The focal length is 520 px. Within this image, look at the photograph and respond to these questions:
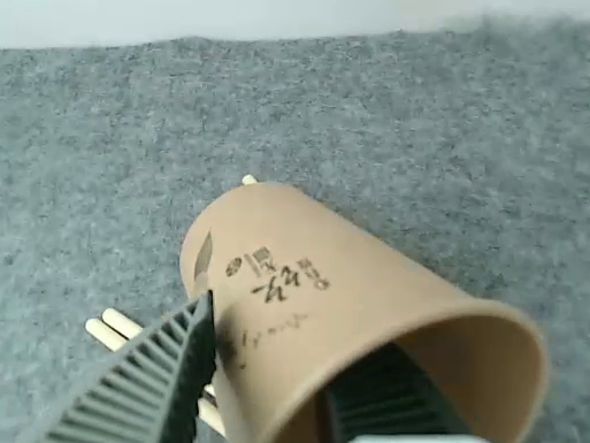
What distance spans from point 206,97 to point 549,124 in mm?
146

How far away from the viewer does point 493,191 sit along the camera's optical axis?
20.8cm

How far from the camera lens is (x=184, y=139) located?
8.80 inches

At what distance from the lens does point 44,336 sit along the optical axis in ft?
0.612

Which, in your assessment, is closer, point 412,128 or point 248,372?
point 248,372

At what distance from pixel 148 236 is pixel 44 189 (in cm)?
5.4

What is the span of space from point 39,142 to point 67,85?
3.3 centimetres

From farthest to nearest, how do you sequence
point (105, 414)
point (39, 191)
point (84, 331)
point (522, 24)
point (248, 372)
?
point (522, 24) → point (39, 191) → point (84, 331) → point (248, 372) → point (105, 414)

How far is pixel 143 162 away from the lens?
219 mm

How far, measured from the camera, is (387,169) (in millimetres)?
214

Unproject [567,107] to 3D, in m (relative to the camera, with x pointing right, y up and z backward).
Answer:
(0.114, 0.048, -0.224)

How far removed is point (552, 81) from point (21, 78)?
24.3 centimetres

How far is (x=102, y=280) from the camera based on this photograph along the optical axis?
196mm

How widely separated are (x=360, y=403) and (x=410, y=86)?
0.565ft

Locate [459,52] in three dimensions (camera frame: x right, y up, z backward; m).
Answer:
(0.074, 0.076, -0.239)

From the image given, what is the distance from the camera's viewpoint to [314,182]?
212 millimetres

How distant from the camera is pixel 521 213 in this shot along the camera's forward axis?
0.666 ft

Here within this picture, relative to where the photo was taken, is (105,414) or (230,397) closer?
(105,414)

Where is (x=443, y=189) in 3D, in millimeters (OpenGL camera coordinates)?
(59, 13, -209)

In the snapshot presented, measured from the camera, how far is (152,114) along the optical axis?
23.1 centimetres

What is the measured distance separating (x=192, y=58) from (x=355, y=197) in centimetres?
10.6

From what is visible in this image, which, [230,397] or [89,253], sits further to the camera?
[89,253]

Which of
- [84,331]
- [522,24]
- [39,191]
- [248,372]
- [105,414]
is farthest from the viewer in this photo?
[522,24]
